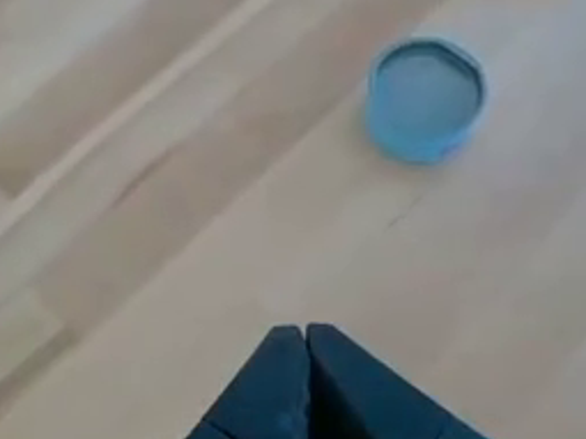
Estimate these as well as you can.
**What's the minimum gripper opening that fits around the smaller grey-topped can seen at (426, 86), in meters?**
Edge to edge, the smaller grey-topped can seen at (426, 86) spans 0.064 meters.

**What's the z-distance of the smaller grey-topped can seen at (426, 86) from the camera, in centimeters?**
The distance between the lens and the smaller grey-topped can seen at (426, 86) is 42.1 centimeters.

